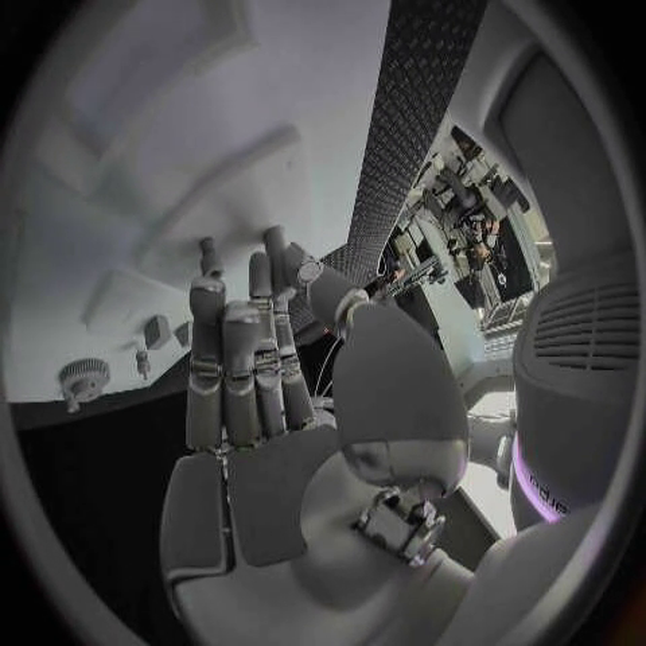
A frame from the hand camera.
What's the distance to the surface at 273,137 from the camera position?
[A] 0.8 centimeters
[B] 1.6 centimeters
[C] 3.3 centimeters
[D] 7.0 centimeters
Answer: [D]
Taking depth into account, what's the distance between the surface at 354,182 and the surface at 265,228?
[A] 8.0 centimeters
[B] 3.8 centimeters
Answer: [A]
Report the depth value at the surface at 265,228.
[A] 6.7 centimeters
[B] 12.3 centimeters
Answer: [B]
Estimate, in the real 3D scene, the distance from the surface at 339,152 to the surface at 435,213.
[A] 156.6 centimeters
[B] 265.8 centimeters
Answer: [B]
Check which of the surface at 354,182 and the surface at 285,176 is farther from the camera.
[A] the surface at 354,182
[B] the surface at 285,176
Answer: [A]
